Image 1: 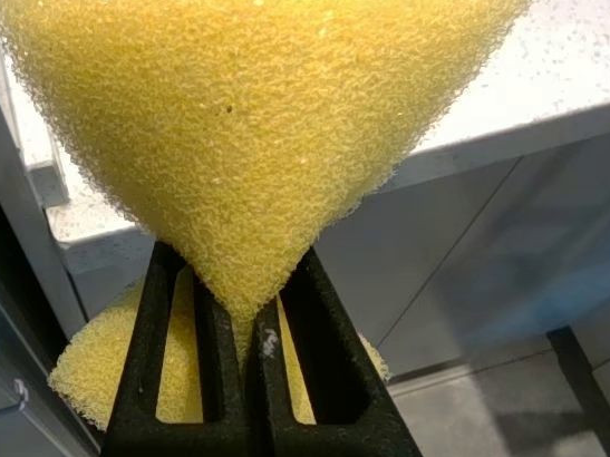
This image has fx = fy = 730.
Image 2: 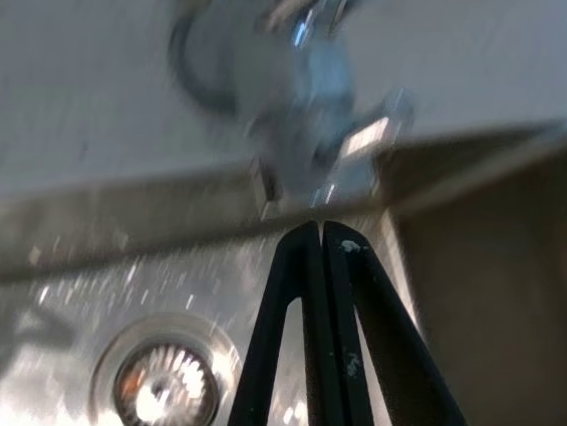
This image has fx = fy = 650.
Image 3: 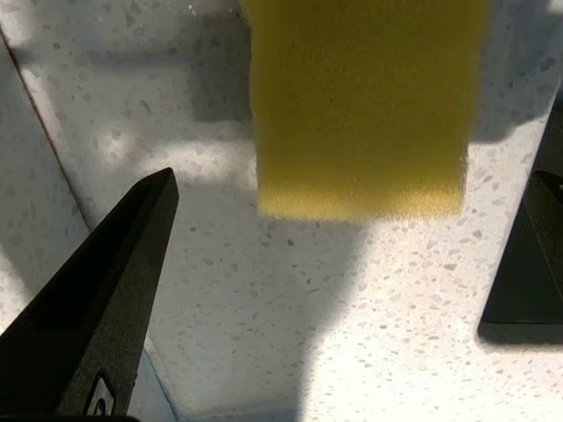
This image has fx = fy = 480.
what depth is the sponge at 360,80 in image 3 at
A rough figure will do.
113 mm
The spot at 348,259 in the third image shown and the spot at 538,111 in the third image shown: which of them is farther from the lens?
the spot at 348,259 in the third image shown
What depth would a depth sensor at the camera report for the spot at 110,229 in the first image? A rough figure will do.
365 mm
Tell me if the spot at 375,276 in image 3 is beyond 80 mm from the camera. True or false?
true
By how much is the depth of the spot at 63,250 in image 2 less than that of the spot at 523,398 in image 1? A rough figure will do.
835 mm
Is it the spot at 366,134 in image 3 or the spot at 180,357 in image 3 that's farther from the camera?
the spot at 180,357 in image 3
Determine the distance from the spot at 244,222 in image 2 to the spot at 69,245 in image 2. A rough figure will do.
132 mm
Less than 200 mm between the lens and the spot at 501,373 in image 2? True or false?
false
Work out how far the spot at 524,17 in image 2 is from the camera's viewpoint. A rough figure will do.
455 mm
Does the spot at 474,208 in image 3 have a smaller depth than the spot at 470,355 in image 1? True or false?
true
